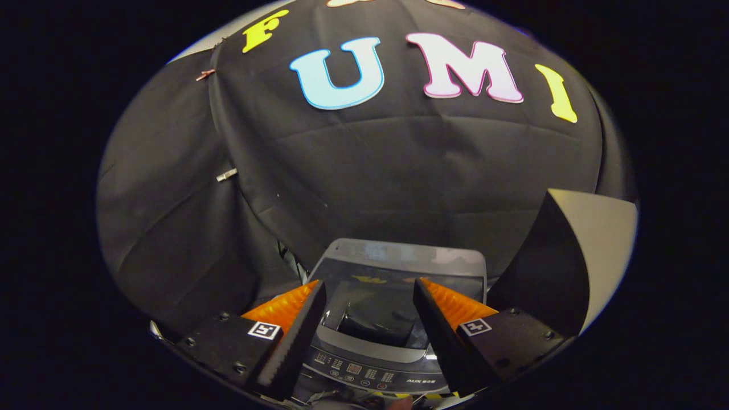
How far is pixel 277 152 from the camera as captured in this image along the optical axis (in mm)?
657

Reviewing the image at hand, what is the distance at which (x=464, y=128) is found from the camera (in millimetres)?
467

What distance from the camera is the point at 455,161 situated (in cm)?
54.1

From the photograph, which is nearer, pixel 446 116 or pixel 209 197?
pixel 446 116

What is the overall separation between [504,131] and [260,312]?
2.331 feet

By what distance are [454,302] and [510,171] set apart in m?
0.630

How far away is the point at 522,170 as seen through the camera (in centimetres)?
48.0

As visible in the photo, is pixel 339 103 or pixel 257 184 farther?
pixel 257 184

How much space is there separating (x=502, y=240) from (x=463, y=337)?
2.725 ft

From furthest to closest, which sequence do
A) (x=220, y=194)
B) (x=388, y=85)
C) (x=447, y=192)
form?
1. (x=220, y=194)
2. (x=447, y=192)
3. (x=388, y=85)

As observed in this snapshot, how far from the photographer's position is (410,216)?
71.4 cm

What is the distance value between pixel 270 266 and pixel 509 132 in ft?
4.636

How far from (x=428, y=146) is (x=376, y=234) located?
473 mm

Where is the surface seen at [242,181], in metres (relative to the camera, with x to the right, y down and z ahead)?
(-0.616, -0.175, 0.745)

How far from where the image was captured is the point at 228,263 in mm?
754

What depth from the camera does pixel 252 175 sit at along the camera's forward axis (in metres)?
0.743

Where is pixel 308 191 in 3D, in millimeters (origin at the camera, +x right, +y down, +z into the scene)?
(-254, -101, 748)

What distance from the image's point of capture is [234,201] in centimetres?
75.0

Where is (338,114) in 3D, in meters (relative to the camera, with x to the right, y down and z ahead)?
(-0.101, -0.366, 0.524)

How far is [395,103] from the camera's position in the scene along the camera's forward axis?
0.468 metres

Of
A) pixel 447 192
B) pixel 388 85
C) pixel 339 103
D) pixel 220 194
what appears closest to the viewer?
pixel 388 85

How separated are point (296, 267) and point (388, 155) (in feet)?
3.357

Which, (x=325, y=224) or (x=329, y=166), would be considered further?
(x=325, y=224)
